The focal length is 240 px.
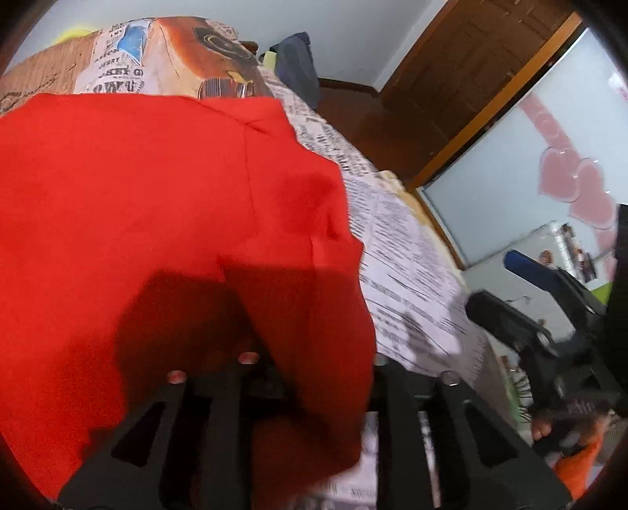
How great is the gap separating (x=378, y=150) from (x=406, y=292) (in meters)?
1.354

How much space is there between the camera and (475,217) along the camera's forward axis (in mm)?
936

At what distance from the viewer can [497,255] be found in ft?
2.817

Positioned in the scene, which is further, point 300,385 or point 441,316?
point 441,316

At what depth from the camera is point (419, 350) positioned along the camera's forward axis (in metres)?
0.173

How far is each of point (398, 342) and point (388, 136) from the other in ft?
5.377

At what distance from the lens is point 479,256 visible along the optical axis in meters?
0.976

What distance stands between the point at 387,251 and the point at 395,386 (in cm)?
15.9

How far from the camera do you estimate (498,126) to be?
0.678 meters

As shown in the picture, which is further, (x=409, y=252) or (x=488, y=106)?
(x=488, y=106)

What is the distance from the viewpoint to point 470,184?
35.65 inches

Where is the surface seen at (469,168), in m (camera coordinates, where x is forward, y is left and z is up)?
(0.878, -0.709, 0.390)

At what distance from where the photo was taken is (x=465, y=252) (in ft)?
3.384

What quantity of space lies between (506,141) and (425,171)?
444 mm

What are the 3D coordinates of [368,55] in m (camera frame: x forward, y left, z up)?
(1.297, -0.404, 1.468)

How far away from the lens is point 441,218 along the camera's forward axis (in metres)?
1.093

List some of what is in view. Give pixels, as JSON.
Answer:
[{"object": "red garment", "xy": [149, 204]}]

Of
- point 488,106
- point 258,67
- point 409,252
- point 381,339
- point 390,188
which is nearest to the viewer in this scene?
point 381,339
